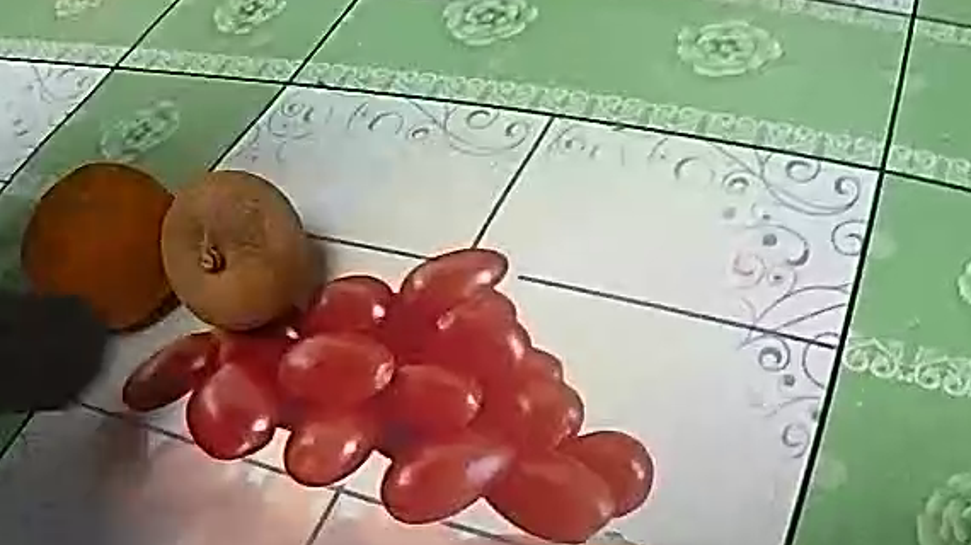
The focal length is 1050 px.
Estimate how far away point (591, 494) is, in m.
0.16
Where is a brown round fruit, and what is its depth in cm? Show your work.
Position in the image: (234, 239)
Edges: (170, 280), (296, 220)
Span in the image = sqrt((296 - 170)^2 + (280 - 220)^2) = 140 px
True span ≈ 2.4 cm
Distance from the camera = focal length * true span / span in the image = 1050 * 2.4 / 140 = 18.0 cm
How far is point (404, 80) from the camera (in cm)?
23.0
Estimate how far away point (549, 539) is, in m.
0.15
